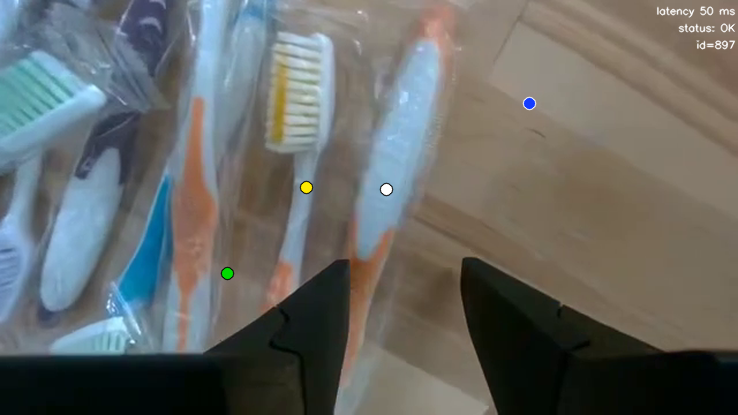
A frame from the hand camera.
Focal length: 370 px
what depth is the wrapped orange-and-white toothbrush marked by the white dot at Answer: about 10.7 centimeters
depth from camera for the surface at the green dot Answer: about 12.4 centimeters
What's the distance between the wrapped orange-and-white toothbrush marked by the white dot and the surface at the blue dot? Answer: about 4.6 centimeters
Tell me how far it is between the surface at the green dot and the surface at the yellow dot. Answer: about 4.1 centimeters
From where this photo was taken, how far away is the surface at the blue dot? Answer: about 10.3 centimeters
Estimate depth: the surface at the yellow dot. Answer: about 11.5 centimeters
